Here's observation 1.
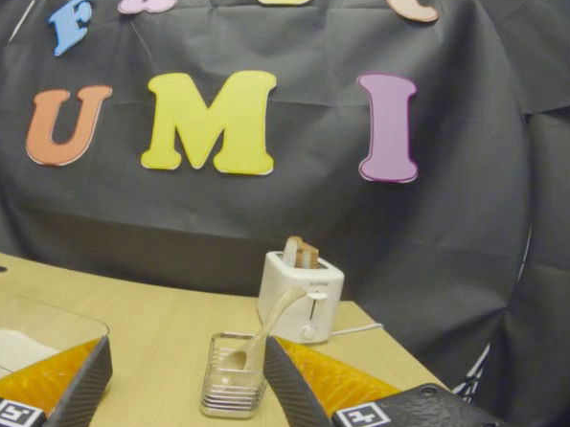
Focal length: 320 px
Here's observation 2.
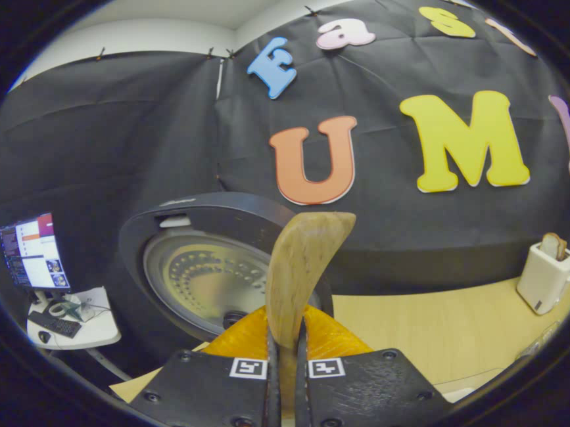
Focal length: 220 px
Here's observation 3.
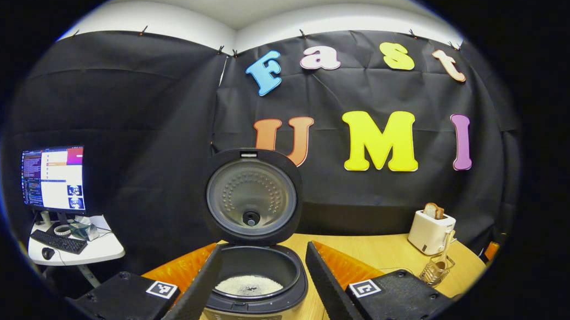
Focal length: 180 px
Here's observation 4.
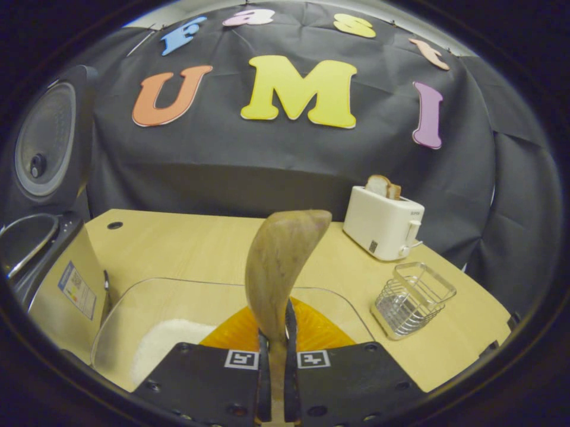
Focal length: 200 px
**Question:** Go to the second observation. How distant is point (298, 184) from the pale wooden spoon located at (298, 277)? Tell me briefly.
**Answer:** ~67.5 centimetres

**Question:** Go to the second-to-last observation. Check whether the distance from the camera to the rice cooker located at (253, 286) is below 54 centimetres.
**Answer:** yes

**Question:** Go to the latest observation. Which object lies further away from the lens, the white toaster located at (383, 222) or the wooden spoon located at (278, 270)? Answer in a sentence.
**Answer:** The white toaster is further away.

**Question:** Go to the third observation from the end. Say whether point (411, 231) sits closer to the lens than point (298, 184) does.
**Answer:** yes

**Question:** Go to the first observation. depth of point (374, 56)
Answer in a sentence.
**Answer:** That's 75.0 centimetres.

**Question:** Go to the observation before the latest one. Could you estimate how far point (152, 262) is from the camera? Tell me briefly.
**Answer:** Approximately 56.7 centimetres.

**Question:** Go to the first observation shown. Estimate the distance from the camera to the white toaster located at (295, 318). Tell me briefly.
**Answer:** About 54.2 centimetres from the camera.

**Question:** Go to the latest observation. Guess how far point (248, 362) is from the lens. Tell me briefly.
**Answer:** Looks like 5.5 centimetres.

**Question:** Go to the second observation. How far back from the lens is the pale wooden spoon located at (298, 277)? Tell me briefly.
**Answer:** About 8.9 centimetres.

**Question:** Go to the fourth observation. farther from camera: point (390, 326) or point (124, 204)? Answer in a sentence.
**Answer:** Point (124, 204) sits farther back.

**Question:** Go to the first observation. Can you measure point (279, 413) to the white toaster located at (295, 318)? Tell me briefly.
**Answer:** Estimated: 22.1 centimetres.

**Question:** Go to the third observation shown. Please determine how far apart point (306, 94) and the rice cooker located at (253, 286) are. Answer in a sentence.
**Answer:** I get 89.8 centimetres.

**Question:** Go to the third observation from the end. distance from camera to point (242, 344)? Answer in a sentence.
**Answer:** Point (242, 344) sits about 8.2 centimetres away.

